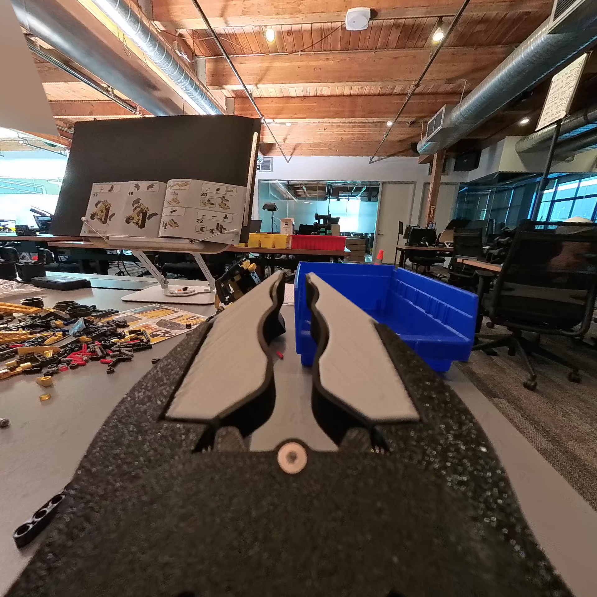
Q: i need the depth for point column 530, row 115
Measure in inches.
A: 186.2 in
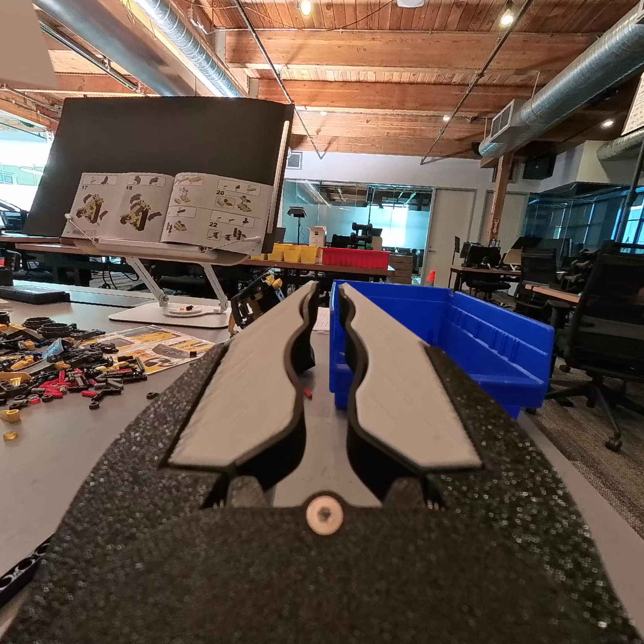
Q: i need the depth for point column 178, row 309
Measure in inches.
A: 25.3 in
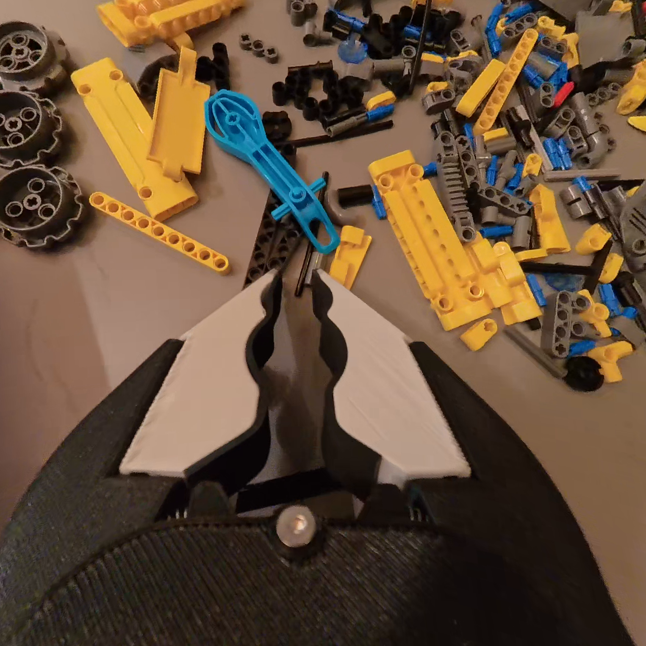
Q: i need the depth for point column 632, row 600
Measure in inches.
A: 6.1 in
